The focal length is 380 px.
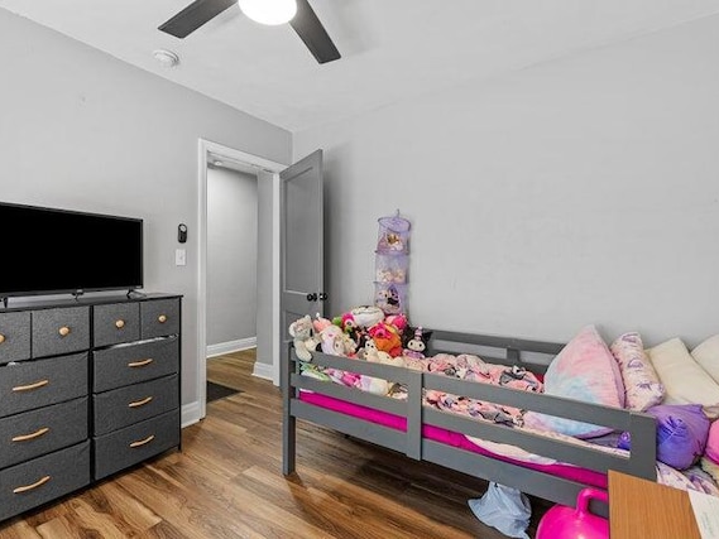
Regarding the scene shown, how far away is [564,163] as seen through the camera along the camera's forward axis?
2.30 meters

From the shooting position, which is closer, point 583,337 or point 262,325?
point 583,337

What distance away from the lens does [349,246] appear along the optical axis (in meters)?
3.22

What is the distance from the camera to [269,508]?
1801 mm

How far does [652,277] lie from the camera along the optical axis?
206 cm

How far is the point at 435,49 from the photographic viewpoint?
2.23m

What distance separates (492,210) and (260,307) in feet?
8.06

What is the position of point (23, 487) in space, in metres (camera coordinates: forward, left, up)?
(1.64, 1.50, -0.98)

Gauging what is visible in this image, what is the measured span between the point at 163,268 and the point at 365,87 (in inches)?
75.3

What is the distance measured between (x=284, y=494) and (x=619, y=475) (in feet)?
5.24

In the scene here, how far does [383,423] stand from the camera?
1.84 m

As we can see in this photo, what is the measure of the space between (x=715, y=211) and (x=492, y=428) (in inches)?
62.7

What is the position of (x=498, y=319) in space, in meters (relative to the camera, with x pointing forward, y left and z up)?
(2.53, -0.92, -0.33)

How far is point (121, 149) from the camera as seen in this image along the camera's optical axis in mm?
2355

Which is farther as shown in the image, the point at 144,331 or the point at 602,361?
the point at 144,331

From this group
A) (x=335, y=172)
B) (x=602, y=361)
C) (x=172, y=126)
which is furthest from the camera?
(x=335, y=172)

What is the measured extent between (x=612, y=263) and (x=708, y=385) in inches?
35.5

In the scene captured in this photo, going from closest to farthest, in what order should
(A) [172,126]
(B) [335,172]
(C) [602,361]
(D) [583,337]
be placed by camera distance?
(C) [602,361], (D) [583,337], (A) [172,126], (B) [335,172]

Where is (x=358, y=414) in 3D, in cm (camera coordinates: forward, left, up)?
(192, 1, -74)

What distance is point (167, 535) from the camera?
1606 millimetres

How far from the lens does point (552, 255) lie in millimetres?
2340

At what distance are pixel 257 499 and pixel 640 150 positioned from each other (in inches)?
107

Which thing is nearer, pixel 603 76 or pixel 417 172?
pixel 603 76
